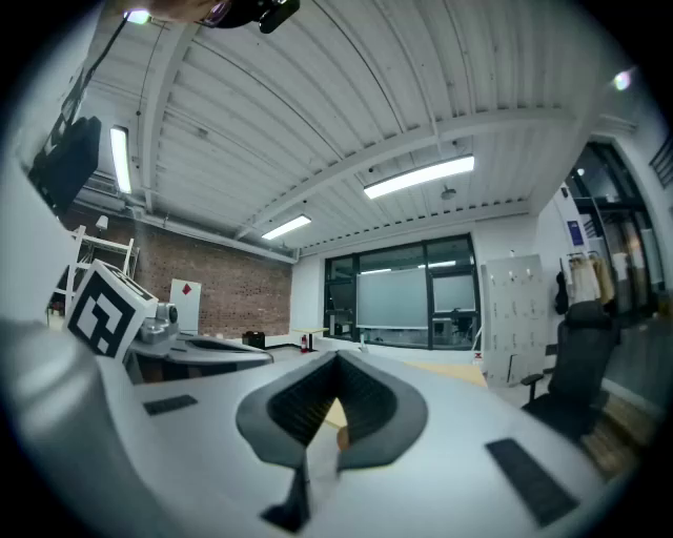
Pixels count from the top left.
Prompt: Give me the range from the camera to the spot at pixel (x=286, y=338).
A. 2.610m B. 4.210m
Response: B

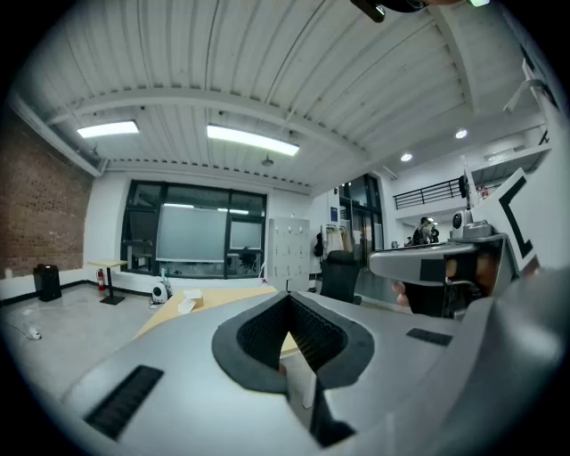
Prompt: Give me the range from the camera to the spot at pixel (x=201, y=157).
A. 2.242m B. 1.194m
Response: A

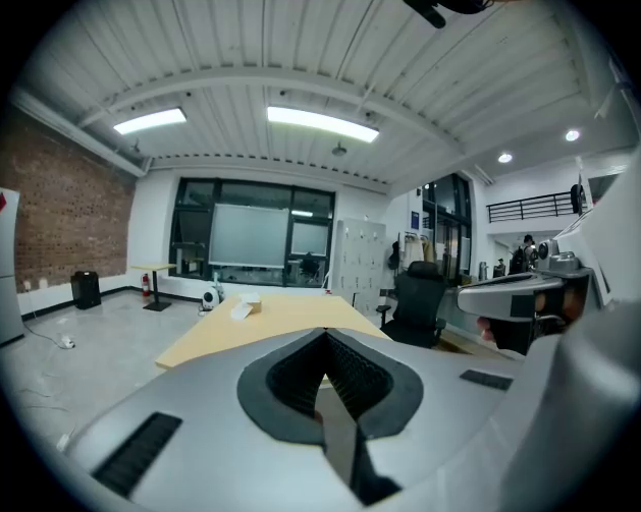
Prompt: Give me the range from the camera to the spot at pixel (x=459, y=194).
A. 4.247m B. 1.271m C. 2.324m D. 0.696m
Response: A

